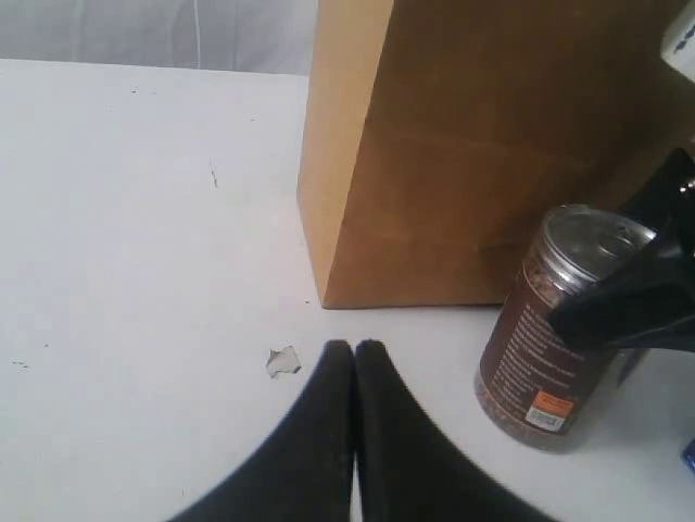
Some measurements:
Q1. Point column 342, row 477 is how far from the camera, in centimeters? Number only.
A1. 6.8

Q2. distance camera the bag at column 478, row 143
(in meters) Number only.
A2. 0.289

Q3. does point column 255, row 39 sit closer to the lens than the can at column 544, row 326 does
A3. No.

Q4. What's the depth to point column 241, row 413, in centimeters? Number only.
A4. 29.0

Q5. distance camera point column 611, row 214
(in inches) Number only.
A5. 11.5

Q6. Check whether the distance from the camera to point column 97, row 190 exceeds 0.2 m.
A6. Yes.

